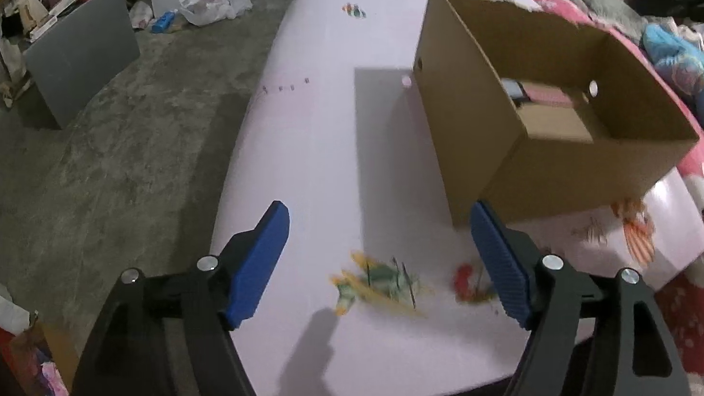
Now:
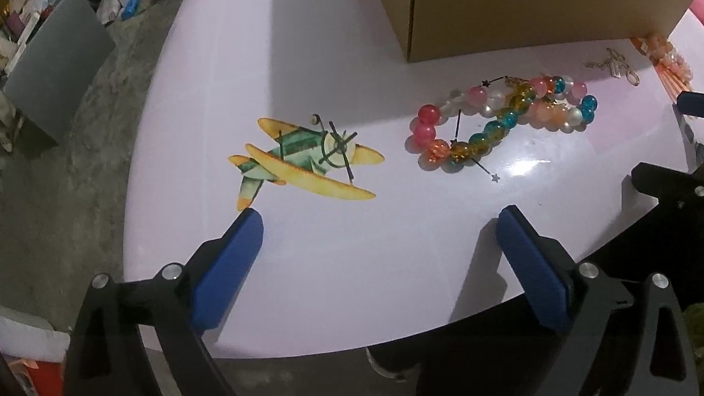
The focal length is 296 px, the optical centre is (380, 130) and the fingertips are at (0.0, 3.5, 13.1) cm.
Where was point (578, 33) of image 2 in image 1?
[573, 207]
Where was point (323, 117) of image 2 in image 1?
[398, 259]
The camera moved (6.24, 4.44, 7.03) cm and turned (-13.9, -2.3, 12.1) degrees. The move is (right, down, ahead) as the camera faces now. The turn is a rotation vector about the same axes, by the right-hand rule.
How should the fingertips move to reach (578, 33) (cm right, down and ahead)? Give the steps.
Same point in image 1: (573, 207)
Lens distortion: too large to triangulate
Depth by eye ≈ 16.1 cm
Right of the camera ≈ 13.5 cm
Down from the camera ≈ -6.6 cm
Offset = (right, down, depth) - fingertips = (13.5, -6.6, 16.1) - (0.0, 3.5, 13.1) = (13.5, -10.1, 3.0) cm
Between the fingers? no
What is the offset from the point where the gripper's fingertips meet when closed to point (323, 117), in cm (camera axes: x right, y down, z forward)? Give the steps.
Same point in image 1: (398, 259)
Lens distortion: small
With the camera's turn undone = (398, 259) rotated by (13.9, 2.3, -12.1) degrees = (426, 174)
Disparity in x = 426 - 323 = 103 px
Pixels from centre = 426 - 380 = 46 px
Depth = (focal length * move right - pixels from centre * move ahead) / disparity = (296 * 6.24 - 46 * 7.03) / 103 = (1847.04 - 323.38) / 103 = 1523.66 / 103 = 14.8 cm
Right of the camera = (x - centre x) * depth / focal length = (323 - 380) * 14.8 / 296 = -2.9 cm
Down from the camera = (y - centre y) * depth / focal length = (117 - 130) * 14.8 / 296 = -0.7 cm
Offset = (right, down, depth) - fingertips = (-2.9, -0.7, 14.8) - (0.0, 3.5, 13.1) = (-2.9, -4.2, 1.7) cm
Between the fingers? no
